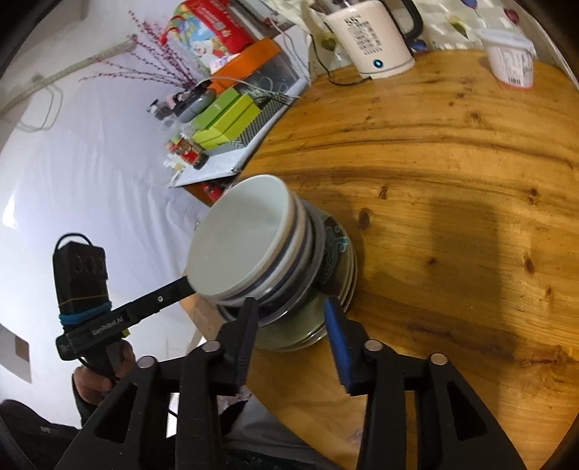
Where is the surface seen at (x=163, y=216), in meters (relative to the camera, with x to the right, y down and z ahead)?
(-0.679, -0.157, 1.060)

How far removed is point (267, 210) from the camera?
0.575 feet

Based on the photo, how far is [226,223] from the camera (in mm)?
200

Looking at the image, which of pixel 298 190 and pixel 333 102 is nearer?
pixel 298 190

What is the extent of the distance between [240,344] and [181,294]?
13.5 cm

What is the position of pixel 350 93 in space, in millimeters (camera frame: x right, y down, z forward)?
(131, -325, 379)

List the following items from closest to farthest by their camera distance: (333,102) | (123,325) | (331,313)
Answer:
1. (331,313)
2. (123,325)
3. (333,102)

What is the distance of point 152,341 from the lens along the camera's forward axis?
1.130 m

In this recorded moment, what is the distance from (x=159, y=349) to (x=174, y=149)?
123.2 cm

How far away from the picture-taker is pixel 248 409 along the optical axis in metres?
0.307

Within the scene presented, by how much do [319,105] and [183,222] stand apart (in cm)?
99.6

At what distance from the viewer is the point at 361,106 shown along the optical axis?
328 mm

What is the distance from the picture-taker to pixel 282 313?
0.150m

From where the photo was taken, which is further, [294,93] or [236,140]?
[294,93]

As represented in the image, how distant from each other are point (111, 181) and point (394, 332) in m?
1.249

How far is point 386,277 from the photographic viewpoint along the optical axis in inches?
7.03

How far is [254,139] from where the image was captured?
0.558 m
